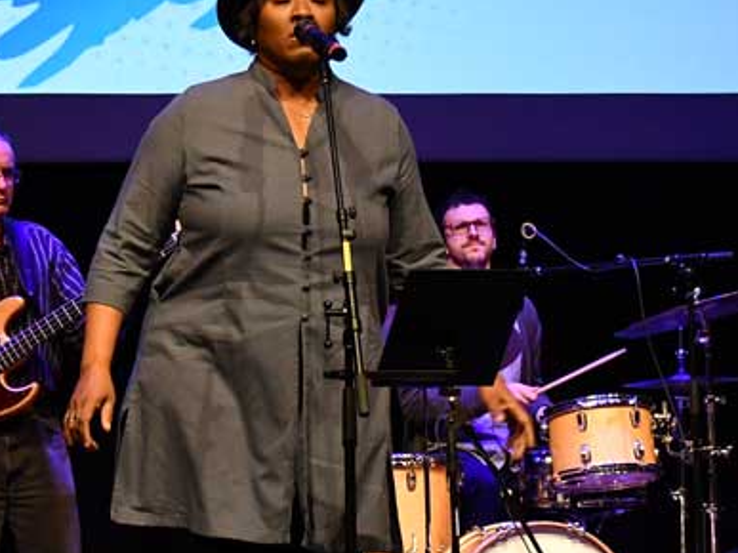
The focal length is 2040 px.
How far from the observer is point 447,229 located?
22.6 ft

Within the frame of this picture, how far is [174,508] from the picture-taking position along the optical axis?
12.3ft

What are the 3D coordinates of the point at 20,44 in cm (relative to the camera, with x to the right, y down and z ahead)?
(-113, -75, 663)

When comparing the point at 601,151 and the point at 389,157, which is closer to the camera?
the point at 389,157

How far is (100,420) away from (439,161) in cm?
318

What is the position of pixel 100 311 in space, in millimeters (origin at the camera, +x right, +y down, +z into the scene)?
(-508, 67, 3866)

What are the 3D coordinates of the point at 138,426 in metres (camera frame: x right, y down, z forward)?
(-0.43, 0.28, 3.81)

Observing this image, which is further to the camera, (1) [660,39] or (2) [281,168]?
(1) [660,39]

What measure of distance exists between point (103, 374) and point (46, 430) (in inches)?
95.2

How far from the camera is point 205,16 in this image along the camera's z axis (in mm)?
6709

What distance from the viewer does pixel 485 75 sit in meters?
6.82

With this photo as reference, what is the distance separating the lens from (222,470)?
12.2 ft

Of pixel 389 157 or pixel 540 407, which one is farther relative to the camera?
pixel 540 407

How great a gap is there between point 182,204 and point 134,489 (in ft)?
1.82

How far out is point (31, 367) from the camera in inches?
239

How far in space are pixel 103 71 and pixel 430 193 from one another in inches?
61.9

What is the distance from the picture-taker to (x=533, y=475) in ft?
22.1

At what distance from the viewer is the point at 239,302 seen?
380 centimetres

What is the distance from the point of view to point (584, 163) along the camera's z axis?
7.37 metres

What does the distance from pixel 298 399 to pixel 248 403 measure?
0.09 m

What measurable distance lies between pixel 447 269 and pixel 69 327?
2.52 meters
